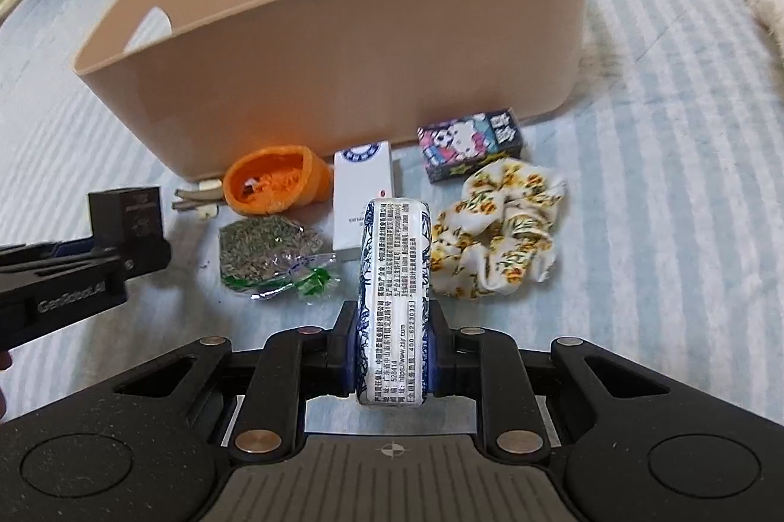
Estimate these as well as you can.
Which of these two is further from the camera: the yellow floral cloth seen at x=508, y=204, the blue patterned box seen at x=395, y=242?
The yellow floral cloth
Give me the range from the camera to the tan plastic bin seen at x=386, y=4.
17.0 cm
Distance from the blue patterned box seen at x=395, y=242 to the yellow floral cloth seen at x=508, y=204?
9.6 cm
